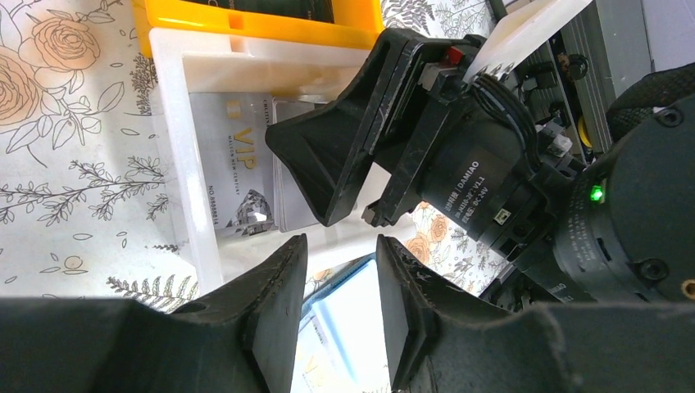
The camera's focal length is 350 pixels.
> Check which of the surface at (574, 44) and the surface at (356, 116) is farther from the camera.
The surface at (574, 44).
> Compared with the surface at (294, 278), is the surface at (206, 163) farther from the camera? Reply YES or NO.
YES.
> What's the depth of the surface at (423, 147) in this frame, in centimetres?
About 15.5 cm.
